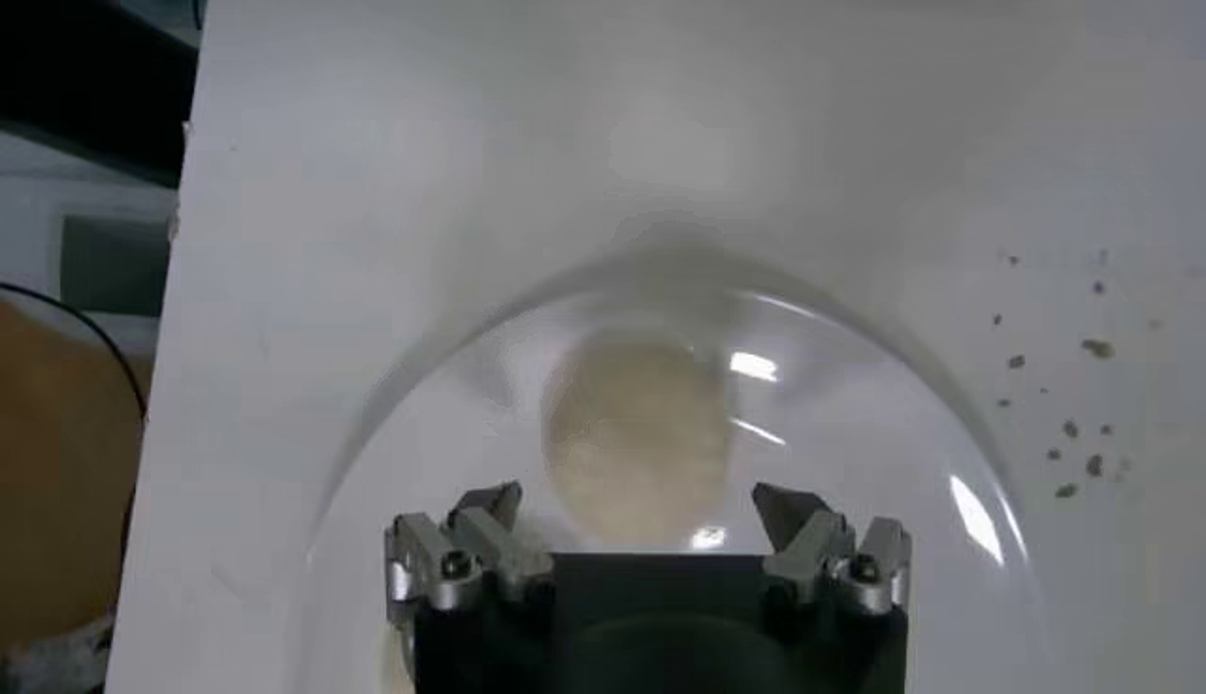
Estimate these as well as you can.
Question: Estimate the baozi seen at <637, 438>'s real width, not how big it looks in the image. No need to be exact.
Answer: approximately 0.08 m

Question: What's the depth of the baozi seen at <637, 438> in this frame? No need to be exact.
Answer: approximately 0.28 m

